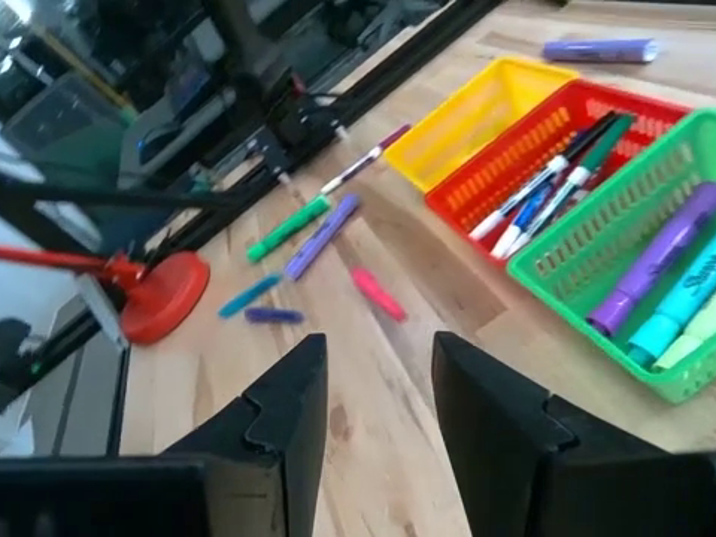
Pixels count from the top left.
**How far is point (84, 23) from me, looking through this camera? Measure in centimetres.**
Approximately 313.1 centimetres

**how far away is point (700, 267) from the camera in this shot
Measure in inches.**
Approximately 10.8 inches

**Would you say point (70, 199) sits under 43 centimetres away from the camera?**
Nope

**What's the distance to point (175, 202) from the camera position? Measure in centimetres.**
Approximately 70.2 centimetres

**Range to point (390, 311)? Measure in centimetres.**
Approximately 41.1 centimetres

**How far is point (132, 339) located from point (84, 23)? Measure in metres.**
Approximately 3.410 metres

